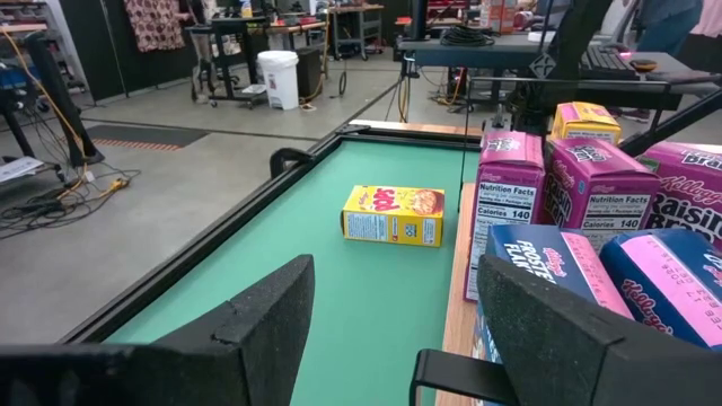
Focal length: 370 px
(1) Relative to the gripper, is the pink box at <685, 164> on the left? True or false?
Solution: False.
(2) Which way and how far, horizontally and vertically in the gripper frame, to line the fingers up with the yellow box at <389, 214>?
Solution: It's 1.9 cm right and 10.1 cm down in the gripper's frame.
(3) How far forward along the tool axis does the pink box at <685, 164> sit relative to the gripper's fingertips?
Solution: Estimated 14.5 cm.
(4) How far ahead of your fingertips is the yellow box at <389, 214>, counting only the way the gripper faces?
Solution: Approx. 30.5 cm.
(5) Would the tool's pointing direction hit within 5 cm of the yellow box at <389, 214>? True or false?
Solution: False.
